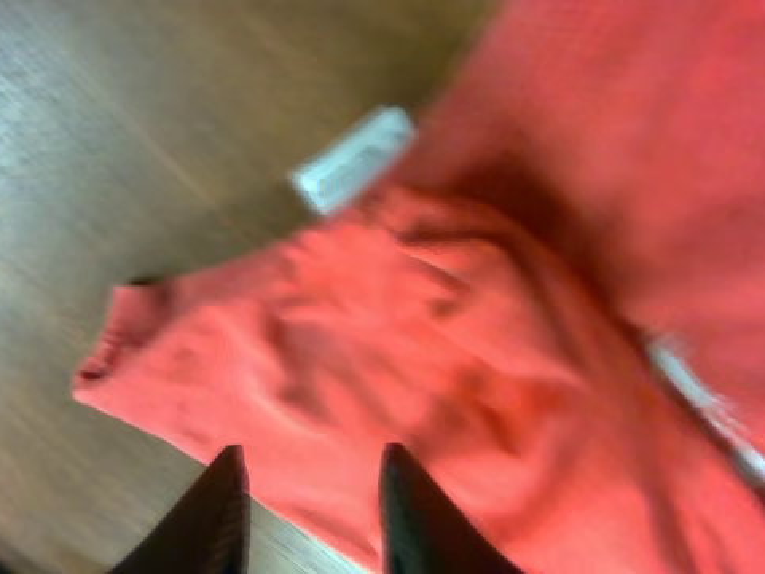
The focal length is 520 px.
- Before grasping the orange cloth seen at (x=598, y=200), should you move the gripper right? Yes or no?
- Yes.
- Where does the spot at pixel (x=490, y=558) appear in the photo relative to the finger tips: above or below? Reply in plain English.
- In the photo, the spot at pixel (x=490, y=558) is below the finger tips.
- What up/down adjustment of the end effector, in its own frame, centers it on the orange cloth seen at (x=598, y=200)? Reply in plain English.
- The up/down offset of the orange cloth seen at (x=598, y=200) from the tool axis, in the gripper frame, is 32 mm up.
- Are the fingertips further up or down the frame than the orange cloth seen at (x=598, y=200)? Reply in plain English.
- In the frame, the fingertips appear further down.
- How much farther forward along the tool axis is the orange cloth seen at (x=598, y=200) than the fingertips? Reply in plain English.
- The orange cloth seen at (x=598, y=200) lies ahead of the gripper tips, along the gripper axis, by 65 mm.
